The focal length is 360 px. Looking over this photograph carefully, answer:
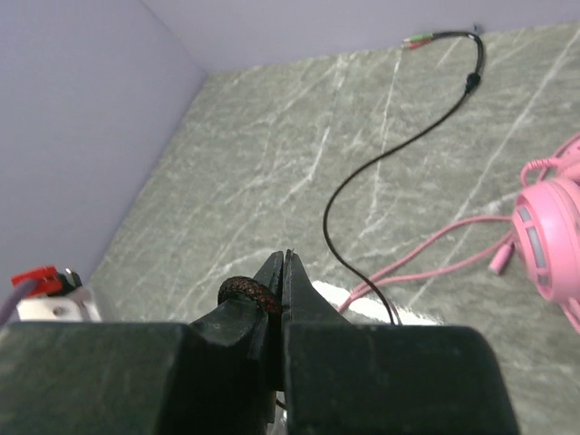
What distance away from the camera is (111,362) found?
0.104 ft

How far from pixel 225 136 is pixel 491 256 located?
0.56m

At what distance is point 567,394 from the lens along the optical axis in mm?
292

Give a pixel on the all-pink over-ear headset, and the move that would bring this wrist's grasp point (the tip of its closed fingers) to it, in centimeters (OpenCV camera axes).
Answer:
[553, 236], offset (19.5, -0.3, 11.1)

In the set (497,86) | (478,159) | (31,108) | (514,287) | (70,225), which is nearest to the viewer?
(514,287)

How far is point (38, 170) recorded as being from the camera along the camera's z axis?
0.69 m

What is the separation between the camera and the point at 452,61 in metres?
0.51

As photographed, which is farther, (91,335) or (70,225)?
(70,225)

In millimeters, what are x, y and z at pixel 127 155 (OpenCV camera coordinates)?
(-391, -139, 819)

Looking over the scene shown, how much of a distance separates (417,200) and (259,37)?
506 mm

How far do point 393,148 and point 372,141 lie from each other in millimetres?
40

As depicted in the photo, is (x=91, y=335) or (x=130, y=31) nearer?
(x=91, y=335)

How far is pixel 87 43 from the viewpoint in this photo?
2.374 ft

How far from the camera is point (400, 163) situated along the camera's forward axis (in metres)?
0.48

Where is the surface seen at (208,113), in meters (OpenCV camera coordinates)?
(-0.206, -0.239, 0.834)

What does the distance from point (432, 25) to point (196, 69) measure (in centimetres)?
60.5

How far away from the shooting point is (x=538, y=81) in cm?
42.8

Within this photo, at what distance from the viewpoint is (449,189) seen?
42.8 centimetres
